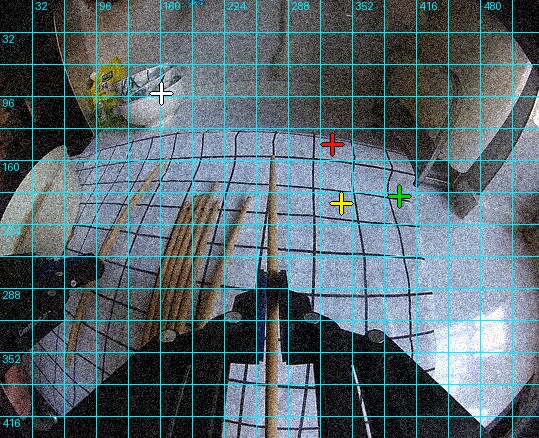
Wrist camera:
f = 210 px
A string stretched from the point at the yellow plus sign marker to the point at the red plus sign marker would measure 73 mm.
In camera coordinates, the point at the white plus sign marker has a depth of 250 mm.
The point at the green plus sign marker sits 215 mm from the camera.
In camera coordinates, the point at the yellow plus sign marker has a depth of 211 mm.
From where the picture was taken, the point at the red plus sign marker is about 221 mm away.
